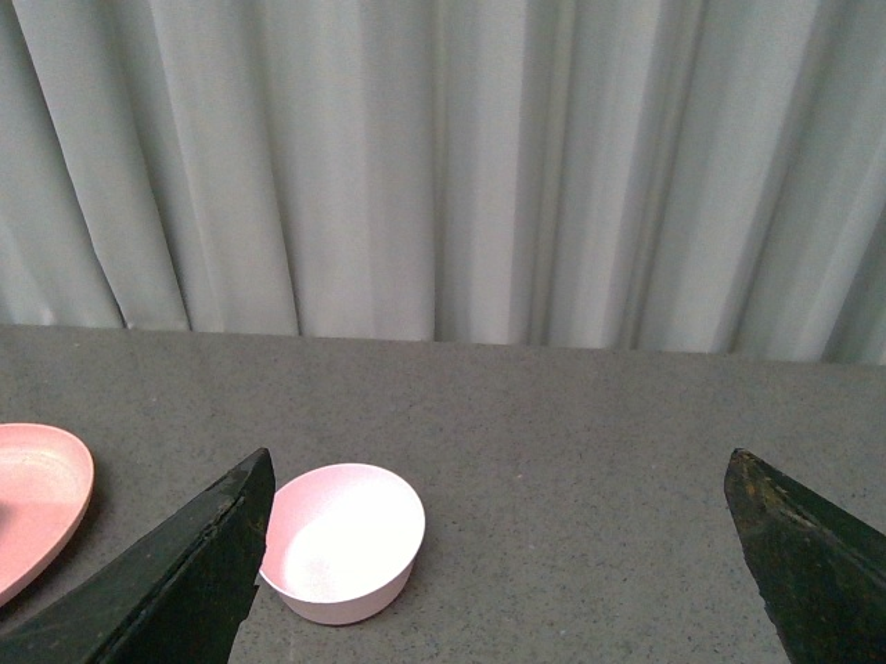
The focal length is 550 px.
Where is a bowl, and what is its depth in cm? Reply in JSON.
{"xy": [346, 526], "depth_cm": 44.4}
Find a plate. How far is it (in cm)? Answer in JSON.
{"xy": [47, 471], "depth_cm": 48.5}
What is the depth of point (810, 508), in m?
0.081
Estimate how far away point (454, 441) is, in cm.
53.3
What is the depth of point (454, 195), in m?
0.632
